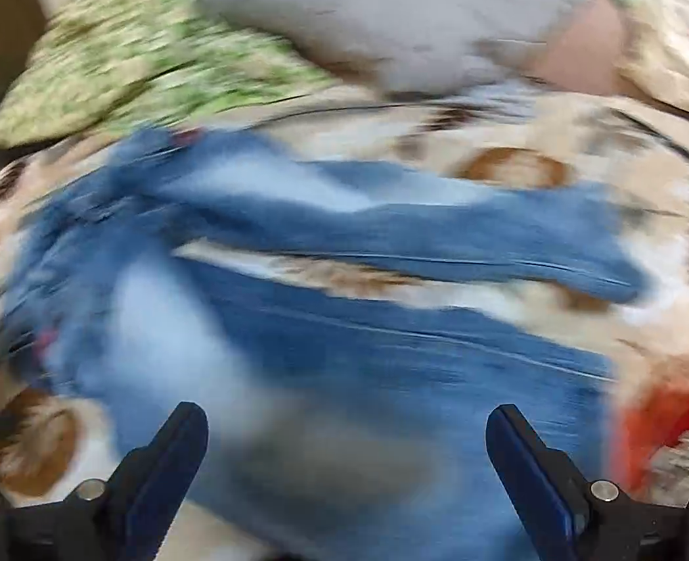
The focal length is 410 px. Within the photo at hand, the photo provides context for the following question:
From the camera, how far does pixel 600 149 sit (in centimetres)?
39.5

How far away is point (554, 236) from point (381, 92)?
31.6 cm

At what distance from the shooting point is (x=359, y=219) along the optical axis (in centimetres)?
31.6

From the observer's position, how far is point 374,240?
0.31m

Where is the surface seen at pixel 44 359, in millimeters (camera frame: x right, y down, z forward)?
(-259, 65, 275)

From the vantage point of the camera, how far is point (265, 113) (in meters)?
0.50

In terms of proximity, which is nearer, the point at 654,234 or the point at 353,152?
the point at 654,234

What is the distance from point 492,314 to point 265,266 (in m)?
0.18

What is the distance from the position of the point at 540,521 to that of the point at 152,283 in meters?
0.31

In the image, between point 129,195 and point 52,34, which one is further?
point 52,34

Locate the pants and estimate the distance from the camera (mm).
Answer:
(336, 329), 270 mm

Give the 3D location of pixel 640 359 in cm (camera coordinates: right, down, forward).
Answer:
(22.7, 5.8, 24.6)

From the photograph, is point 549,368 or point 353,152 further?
point 353,152

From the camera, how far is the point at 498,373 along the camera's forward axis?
239mm

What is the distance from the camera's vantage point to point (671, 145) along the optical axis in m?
0.39

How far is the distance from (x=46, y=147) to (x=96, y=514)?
0.73m

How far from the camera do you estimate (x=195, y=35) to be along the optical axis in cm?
53.2

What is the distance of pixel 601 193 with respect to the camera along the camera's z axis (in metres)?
0.35
